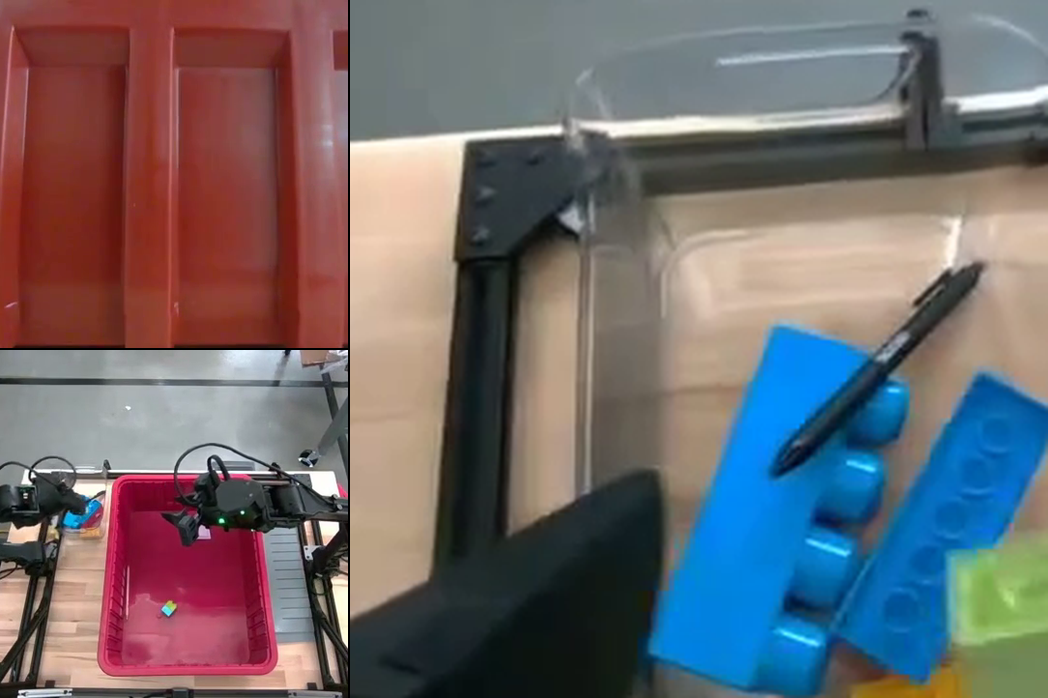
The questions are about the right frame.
the point at (x=401, y=607) camera depth: 2.8 inches
range to the thin dark pen located at (x=887, y=364): 12.5 inches
d(the point at (x=508, y=432), the thin dark pen located at (x=887, y=364)): 6.2 inches
the point at (x=527, y=330) distance to camera: 15.1 inches
viewer distance to the point at (x=508, y=432): 14.3 inches
